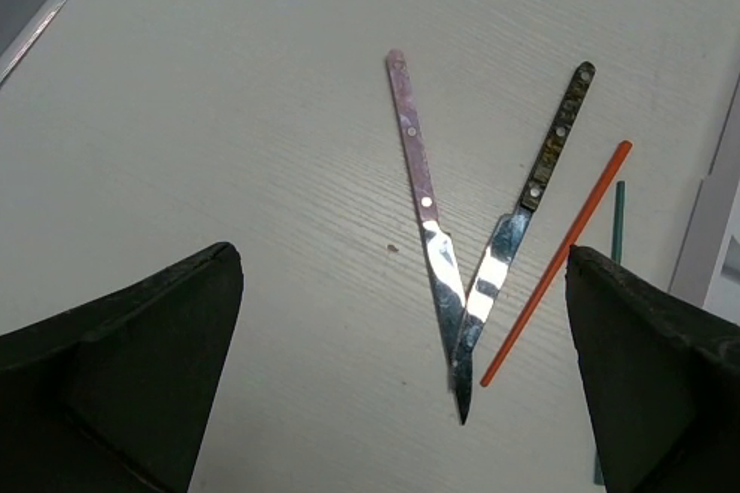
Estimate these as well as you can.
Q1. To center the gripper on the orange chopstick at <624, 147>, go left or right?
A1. Right.

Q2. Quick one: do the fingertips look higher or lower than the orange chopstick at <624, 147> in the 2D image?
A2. Lower.

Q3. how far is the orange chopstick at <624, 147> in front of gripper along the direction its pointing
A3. 19.5 centimeters.

